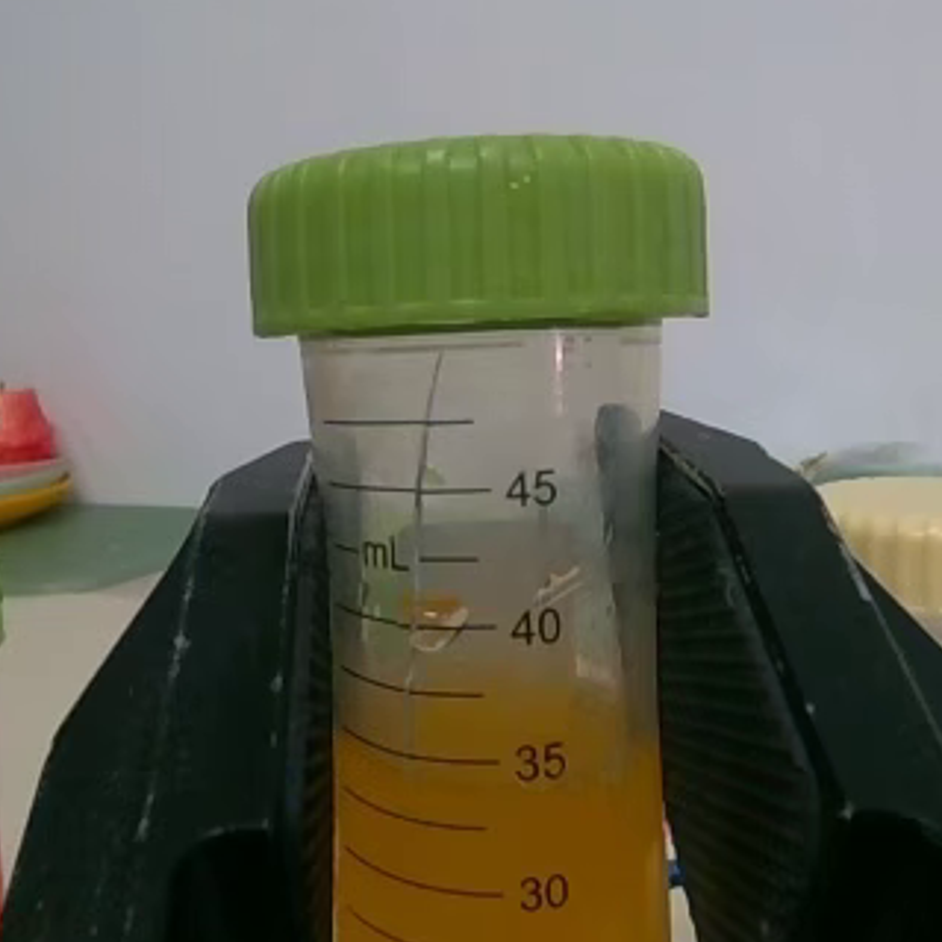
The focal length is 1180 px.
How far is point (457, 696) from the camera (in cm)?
8.4
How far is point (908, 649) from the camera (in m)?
0.07
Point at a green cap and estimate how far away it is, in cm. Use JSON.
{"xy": [493, 231], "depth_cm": 7.8}
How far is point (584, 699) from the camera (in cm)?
8.4
